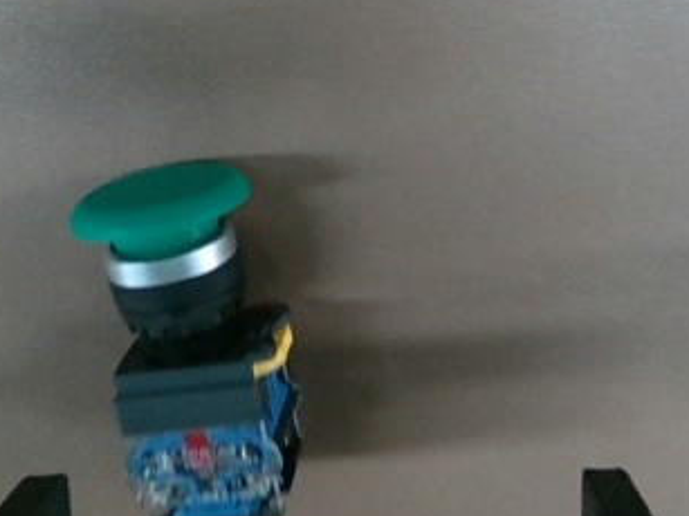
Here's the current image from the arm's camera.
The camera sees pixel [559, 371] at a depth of 8.5 inches.
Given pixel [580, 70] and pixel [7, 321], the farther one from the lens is pixel [7, 321].
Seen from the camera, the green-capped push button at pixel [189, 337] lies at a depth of 7.8 inches.
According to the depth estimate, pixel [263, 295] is 8.7 inches from the camera.
